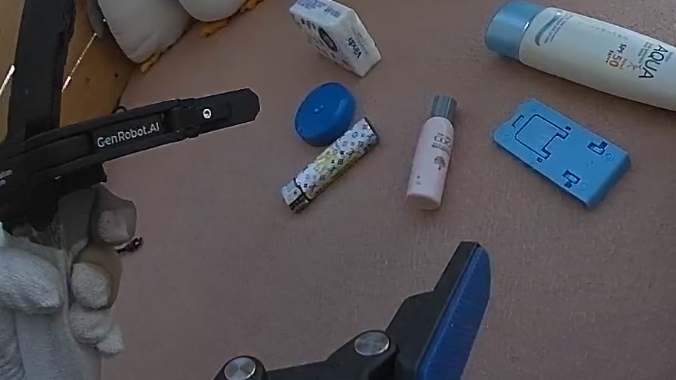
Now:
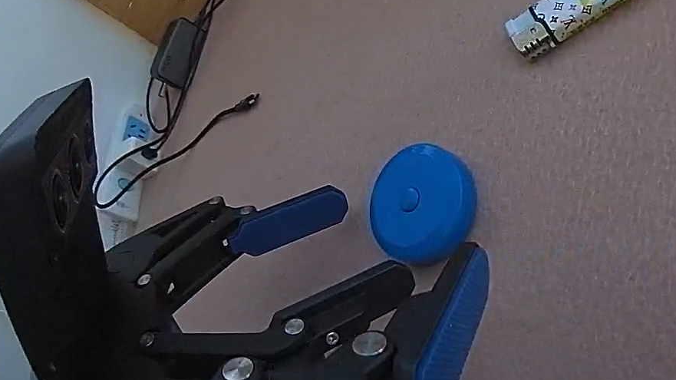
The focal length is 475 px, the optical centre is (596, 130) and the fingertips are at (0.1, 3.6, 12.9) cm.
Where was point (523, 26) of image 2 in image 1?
[290, 190]
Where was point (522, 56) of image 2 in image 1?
[291, 209]
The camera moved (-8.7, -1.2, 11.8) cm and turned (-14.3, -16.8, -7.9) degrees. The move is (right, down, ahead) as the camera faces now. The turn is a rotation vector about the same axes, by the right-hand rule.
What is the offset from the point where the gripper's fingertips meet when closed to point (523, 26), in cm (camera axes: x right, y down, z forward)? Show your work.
Match in image 1: (290, 190)
Lens distortion: too large to triangulate
Depth by eye ~ 19.4 cm
Right of the camera ~ -3.0 cm
Down from the camera ~ -4.4 cm
Offset = (right, down, depth) - fingertips = (-3.0, -4.4, 19.4) - (0.1, 3.6, 12.9) = (-3.1, -8.0, 6.5) cm
Between the fingers? no
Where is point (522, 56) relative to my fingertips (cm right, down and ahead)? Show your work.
Match in image 1: (291, 209)
Lens distortion: too large to triangulate
Depth by eye ~ 19.3 cm
Right of the camera = (x - centre x) * depth / focal length = (522 - 596) * 19.3 / 475 = -3.0 cm
Down from the camera = (y - centre y) * depth / focal length = (56 - 130) * 19.3 / 475 = -3.0 cm
Offset = (right, down, depth) - fingertips = (-3.0, -3.0, 19.3) - (0.1, 3.6, 12.9) = (-3.1, -6.6, 6.4) cm
Between the fingers? no
